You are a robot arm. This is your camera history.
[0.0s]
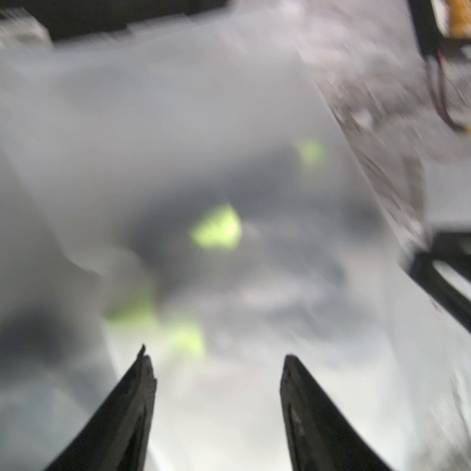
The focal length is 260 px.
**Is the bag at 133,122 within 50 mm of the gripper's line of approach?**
No.

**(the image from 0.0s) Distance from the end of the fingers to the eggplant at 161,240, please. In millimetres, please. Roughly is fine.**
~111 mm.

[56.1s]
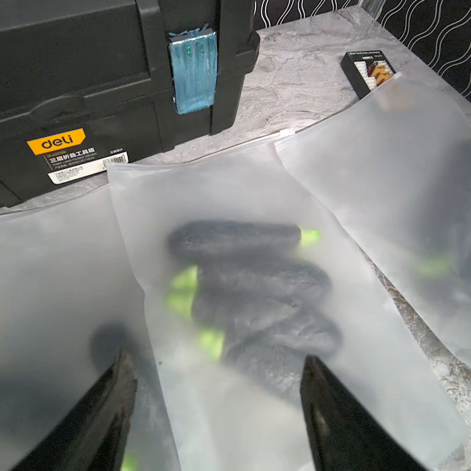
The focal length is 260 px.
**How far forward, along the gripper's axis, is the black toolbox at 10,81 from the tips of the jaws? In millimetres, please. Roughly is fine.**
~157 mm.

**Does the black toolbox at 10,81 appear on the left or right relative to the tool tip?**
Left.

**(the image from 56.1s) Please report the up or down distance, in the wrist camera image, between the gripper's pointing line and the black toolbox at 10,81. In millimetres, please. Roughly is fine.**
Up: 87 mm.

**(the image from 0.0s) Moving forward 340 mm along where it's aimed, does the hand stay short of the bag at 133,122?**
No.

